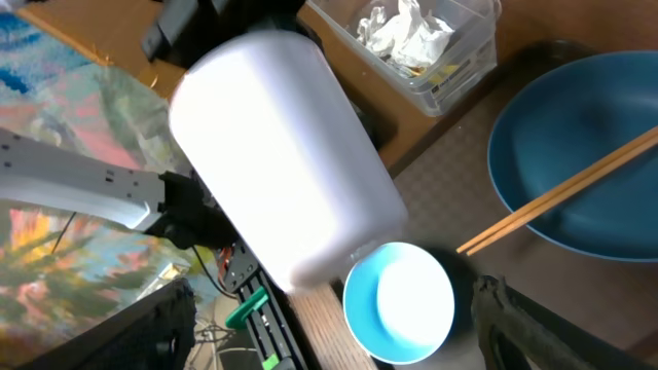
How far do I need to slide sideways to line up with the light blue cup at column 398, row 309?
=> right 0.08 metres
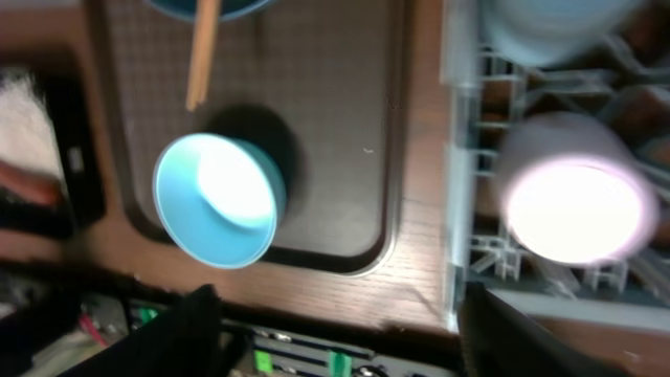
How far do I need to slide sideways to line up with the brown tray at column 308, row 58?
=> left 0.02 metres
